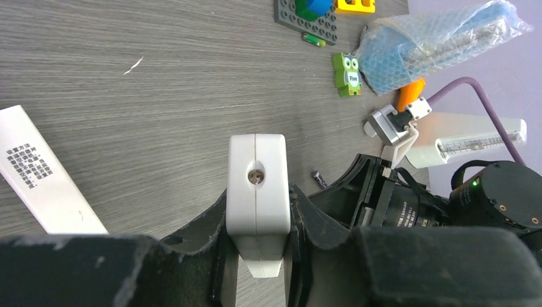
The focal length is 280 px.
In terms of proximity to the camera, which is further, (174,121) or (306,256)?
(174,121)

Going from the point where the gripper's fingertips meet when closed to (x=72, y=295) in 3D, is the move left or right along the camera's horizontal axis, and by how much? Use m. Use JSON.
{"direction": "left", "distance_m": 0.018}

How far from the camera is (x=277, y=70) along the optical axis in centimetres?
36.8

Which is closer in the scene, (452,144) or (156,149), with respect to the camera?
(156,149)

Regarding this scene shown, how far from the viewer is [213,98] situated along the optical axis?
300 mm

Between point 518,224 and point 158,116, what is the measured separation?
30.8cm

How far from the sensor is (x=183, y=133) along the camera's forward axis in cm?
27.5

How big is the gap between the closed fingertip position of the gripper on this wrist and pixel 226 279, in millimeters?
69

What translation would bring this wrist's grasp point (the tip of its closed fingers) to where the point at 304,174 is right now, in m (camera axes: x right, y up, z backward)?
(0.051, -0.010, -0.242)

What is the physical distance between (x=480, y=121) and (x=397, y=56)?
23.8 centimetres

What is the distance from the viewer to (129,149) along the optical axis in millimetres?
242

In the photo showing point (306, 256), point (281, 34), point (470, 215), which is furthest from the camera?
point (281, 34)

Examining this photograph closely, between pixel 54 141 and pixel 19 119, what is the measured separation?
33 mm

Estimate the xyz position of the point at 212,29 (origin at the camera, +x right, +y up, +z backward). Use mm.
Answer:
(-65, 138, -304)

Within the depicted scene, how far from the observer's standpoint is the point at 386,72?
19.07 inches

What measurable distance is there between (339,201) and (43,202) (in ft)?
0.821

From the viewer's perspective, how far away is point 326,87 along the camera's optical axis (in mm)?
437

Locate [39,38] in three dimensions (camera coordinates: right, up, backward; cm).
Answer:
(-17.3, 8.6, -20.5)

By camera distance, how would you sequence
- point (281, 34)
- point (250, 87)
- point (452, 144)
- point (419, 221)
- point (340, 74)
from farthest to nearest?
point (452, 144) > point (340, 74) > point (281, 34) > point (250, 87) > point (419, 221)

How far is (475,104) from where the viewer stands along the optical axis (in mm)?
647

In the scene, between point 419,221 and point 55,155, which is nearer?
point 55,155

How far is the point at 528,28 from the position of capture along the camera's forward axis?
0.374 metres

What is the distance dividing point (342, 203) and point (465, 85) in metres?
0.574

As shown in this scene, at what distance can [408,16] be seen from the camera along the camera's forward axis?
1.537ft

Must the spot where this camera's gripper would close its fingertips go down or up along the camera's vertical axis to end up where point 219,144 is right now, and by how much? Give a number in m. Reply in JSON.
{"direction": "up", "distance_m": 0.028}

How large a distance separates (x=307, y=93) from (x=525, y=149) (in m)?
0.543

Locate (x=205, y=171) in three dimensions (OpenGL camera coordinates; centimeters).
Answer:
(-6.8, -1.8, -28.9)
